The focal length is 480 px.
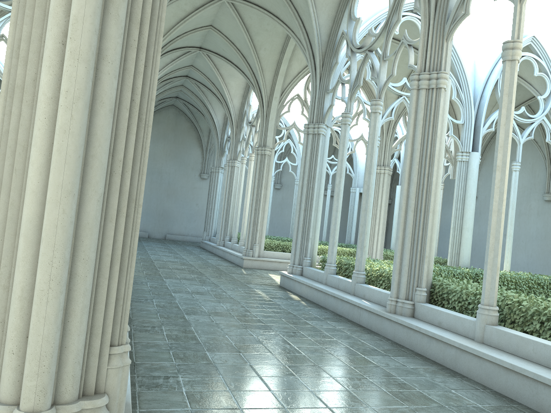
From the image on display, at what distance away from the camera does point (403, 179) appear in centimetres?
735

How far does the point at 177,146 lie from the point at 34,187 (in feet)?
86.5

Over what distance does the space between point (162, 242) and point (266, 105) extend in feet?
36.0

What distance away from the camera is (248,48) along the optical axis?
15.3 metres

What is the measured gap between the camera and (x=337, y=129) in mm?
26368

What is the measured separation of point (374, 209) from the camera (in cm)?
1747

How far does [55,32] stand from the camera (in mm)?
2138

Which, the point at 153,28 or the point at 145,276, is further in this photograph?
the point at 145,276

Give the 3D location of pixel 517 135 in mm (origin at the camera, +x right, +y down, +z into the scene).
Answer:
(6960, -2031, 13700)

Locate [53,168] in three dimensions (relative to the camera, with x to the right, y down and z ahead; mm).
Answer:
(-958, -164, 2059)

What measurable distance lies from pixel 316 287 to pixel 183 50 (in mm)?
11122

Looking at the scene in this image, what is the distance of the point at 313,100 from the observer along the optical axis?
1185cm

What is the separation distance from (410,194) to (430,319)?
187 cm

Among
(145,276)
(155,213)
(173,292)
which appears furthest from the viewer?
(155,213)

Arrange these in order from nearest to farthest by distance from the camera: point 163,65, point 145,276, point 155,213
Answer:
point 145,276
point 163,65
point 155,213

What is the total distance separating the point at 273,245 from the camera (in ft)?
54.9

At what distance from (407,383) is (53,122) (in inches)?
170

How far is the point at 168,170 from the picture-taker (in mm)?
27690

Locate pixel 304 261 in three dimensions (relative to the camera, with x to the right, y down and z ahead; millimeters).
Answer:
(691, 1312, 11459)

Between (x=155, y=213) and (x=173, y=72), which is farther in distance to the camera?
(x=155, y=213)

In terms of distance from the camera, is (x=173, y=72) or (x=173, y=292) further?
(x=173, y=72)

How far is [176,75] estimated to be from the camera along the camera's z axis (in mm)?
20902

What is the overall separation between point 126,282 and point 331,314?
6.61 metres
